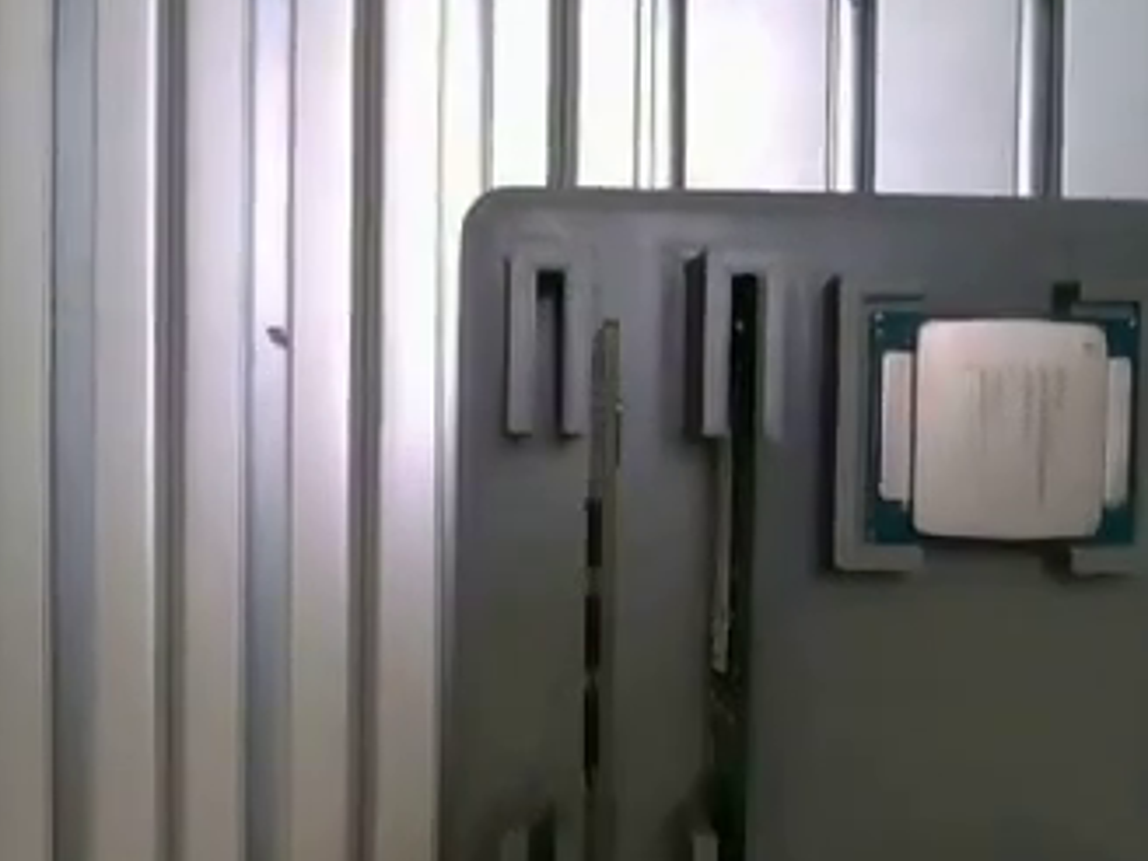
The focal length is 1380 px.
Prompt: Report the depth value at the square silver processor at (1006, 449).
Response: About 26.4 centimeters.

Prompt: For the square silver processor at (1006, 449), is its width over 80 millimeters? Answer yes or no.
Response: no

